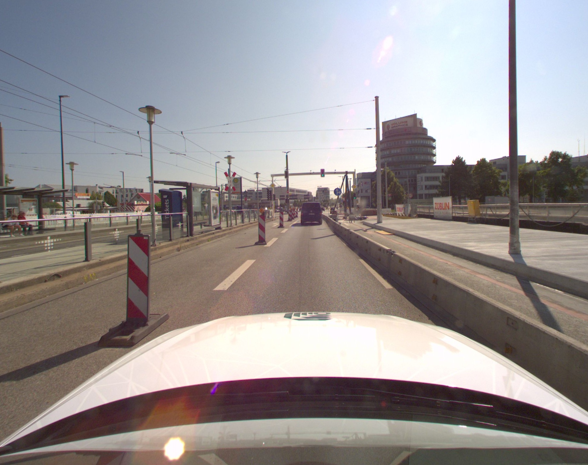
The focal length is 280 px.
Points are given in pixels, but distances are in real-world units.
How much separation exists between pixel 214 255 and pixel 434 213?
21.2 meters

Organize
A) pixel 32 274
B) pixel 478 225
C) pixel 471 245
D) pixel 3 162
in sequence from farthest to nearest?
pixel 3 162, pixel 478 225, pixel 471 245, pixel 32 274

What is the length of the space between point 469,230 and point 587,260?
7266 millimetres

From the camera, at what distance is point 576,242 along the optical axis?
27.6ft

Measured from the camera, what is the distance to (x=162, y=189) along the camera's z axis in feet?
37.8

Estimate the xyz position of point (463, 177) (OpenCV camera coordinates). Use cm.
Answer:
(4563, -1476, 7396)

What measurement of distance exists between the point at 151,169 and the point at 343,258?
6.77 meters

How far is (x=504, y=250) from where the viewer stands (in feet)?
25.5

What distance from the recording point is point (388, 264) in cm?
648

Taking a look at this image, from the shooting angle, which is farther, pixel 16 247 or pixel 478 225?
pixel 478 225

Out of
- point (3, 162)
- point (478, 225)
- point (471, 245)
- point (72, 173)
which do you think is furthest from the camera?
point (3, 162)

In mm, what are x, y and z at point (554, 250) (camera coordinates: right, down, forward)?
(6883, 463, 7358)

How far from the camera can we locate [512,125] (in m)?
6.93

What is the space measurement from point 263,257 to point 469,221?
1613 cm

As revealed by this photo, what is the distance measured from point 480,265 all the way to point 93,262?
31.3 feet

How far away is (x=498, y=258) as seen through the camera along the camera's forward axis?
23.0 feet

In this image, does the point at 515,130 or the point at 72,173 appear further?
the point at 72,173

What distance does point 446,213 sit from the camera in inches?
862

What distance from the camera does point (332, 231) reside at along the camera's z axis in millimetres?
17381

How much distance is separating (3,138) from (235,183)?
88.1 ft

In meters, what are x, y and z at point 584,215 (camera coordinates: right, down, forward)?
(11.32, -0.67, 10.69)

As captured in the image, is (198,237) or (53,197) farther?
(53,197)

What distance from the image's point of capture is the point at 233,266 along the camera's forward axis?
7.47 meters
